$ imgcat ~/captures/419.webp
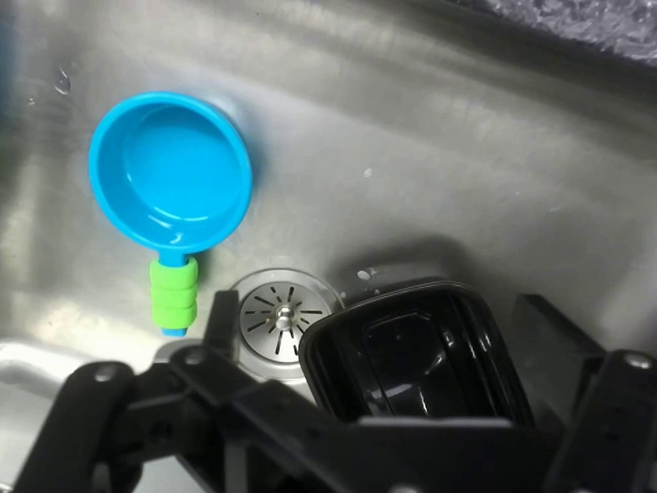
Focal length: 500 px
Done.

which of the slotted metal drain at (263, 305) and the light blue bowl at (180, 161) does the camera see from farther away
the slotted metal drain

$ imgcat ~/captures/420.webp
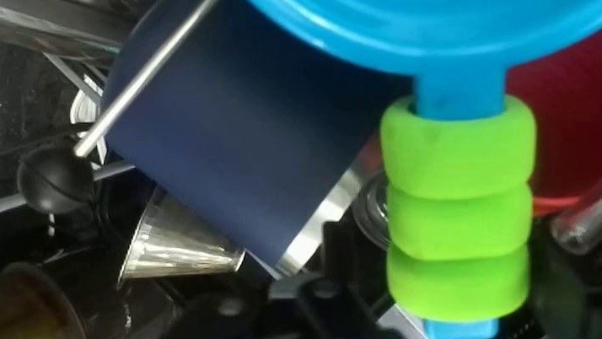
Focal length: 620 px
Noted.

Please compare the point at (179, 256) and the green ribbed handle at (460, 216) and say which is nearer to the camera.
the green ribbed handle at (460, 216)

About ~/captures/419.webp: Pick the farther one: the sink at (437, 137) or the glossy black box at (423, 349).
the glossy black box

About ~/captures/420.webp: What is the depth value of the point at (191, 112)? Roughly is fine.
around 9 inches

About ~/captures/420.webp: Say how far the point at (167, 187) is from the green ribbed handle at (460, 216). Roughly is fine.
around 6 inches

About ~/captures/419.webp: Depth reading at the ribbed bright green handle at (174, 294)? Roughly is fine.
around 15 inches

